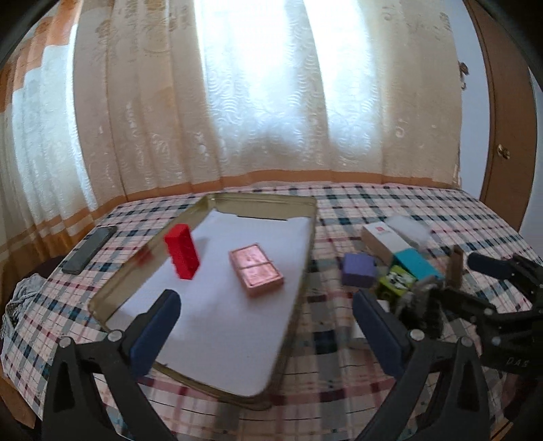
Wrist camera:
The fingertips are 8 cm off the tabletop.
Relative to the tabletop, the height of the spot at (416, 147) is 12 cm.
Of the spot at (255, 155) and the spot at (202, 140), the spot at (202, 140) is higher.
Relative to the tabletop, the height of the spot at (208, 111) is 20 cm.
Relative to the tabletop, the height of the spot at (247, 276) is 2 cm.
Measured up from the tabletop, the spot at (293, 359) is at 0 cm.
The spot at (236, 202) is 3 cm above the tabletop.
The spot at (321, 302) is 0 cm above the tabletop.
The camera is 18 cm above the tabletop.
